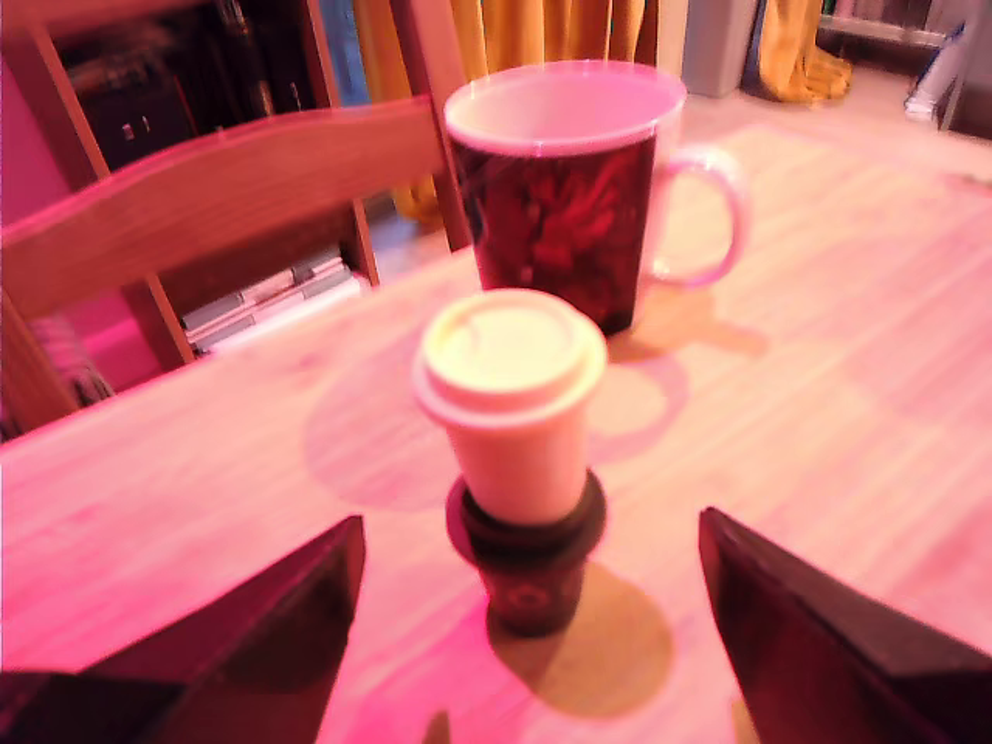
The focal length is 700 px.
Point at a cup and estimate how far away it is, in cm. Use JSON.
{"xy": [563, 146], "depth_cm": 21.0}
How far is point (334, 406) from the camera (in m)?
0.248
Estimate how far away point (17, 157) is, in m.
1.122
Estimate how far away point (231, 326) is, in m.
1.256
